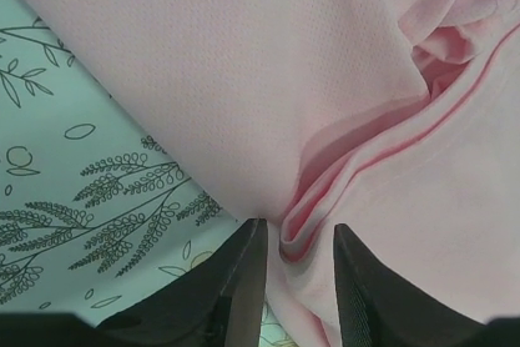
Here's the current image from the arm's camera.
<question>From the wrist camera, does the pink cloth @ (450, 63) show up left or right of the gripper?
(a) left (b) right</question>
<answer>b</answer>
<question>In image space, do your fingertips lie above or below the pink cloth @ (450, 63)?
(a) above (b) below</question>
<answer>b</answer>
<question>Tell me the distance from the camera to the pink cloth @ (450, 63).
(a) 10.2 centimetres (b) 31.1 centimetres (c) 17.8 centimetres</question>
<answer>c</answer>
